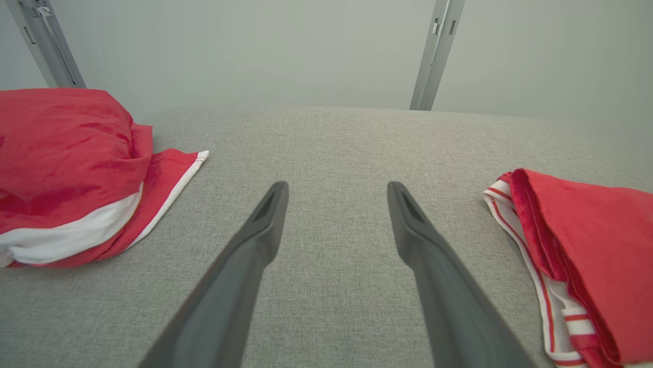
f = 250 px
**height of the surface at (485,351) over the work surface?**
12.8 cm

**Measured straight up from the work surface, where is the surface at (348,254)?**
0.0 cm

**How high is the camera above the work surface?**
18.6 cm

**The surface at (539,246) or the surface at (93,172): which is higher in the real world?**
the surface at (93,172)

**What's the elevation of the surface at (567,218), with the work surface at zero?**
3.7 cm

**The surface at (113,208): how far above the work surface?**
3.5 cm

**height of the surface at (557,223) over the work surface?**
3.7 cm

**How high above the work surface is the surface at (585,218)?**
3.6 cm

